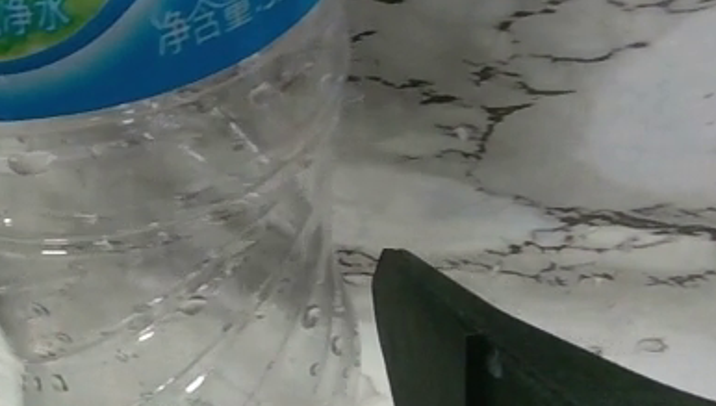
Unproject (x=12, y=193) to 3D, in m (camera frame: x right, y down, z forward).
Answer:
(-0.036, -0.001, 0.080)

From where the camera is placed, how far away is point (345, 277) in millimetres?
179

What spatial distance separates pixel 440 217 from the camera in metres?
0.164

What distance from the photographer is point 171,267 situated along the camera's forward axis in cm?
9.7

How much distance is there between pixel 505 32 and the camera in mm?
133

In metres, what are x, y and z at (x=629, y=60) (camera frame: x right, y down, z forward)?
(0.042, -0.023, 0.136)

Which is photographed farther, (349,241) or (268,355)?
(349,241)

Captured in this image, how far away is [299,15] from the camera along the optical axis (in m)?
0.081

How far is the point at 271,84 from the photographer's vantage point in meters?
0.083

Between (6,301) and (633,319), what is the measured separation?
132mm

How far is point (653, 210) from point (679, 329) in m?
0.036

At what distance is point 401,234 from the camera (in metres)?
0.168

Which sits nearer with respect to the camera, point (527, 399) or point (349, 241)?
point (527, 399)

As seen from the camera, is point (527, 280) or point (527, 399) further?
point (527, 280)

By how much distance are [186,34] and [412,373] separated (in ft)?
0.261

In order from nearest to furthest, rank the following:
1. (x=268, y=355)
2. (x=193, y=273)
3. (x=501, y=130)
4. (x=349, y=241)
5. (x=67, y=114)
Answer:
(x=67, y=114) < (x=193, y=273) < (x=268, y=355) < (x=501, y=130) < (x=349, y=241)

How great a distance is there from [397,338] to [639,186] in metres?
0.052

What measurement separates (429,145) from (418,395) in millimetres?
45

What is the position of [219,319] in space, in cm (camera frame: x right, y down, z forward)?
(-1.9, 1.6, 11.1)

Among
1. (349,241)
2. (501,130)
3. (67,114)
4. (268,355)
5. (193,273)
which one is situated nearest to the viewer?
(67,114)

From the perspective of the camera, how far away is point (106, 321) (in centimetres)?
10.2

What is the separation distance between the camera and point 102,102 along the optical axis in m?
0.072
